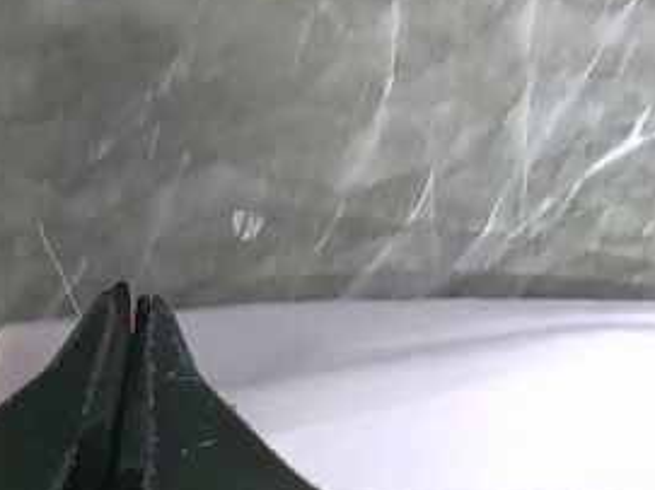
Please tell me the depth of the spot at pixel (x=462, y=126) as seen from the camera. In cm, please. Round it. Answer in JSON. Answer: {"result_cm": 21}
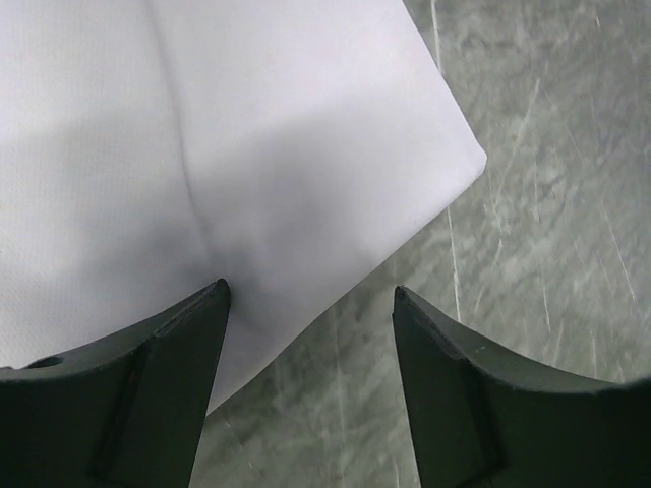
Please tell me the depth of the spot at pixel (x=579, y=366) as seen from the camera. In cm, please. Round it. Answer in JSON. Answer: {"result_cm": 27}
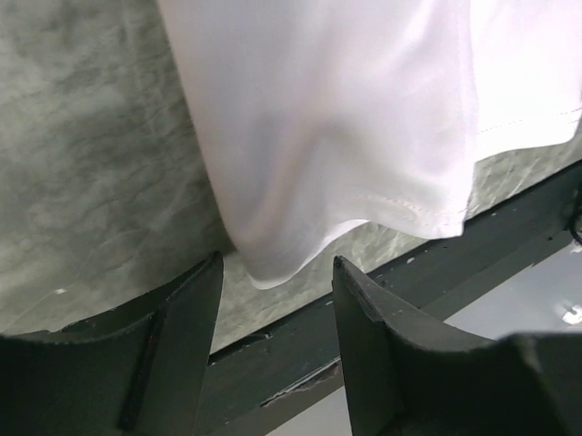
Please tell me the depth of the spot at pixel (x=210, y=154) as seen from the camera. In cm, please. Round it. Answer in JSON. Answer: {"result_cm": 12}
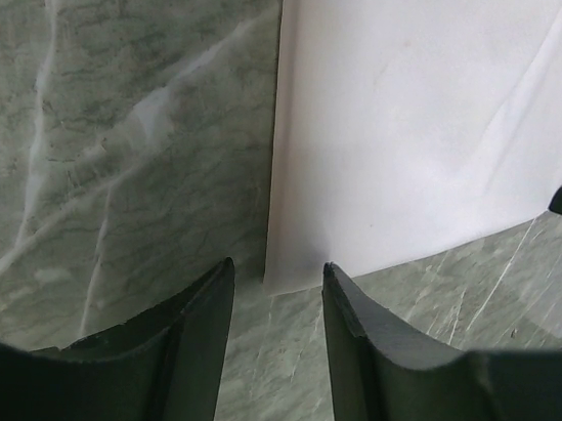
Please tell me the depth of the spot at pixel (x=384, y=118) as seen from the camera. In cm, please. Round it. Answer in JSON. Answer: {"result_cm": 15}
